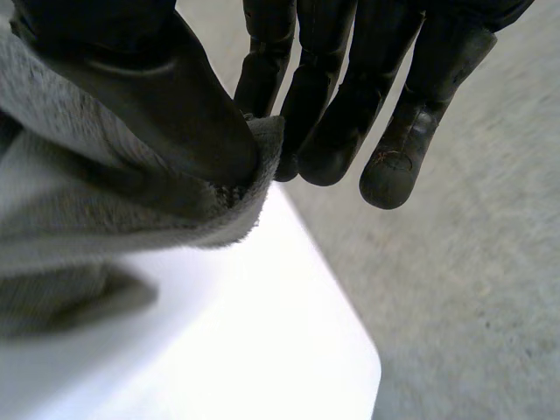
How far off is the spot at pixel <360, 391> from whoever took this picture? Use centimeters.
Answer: ~59.0 centimeters.
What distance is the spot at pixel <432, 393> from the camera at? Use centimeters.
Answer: ~67.4 centimeters.
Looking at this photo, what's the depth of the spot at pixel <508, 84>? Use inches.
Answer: ~20.6 inches.
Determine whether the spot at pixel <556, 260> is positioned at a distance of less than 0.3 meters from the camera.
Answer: No.
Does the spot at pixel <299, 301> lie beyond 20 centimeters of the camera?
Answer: Yes.
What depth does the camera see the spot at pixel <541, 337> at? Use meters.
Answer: ~0.576 meters.
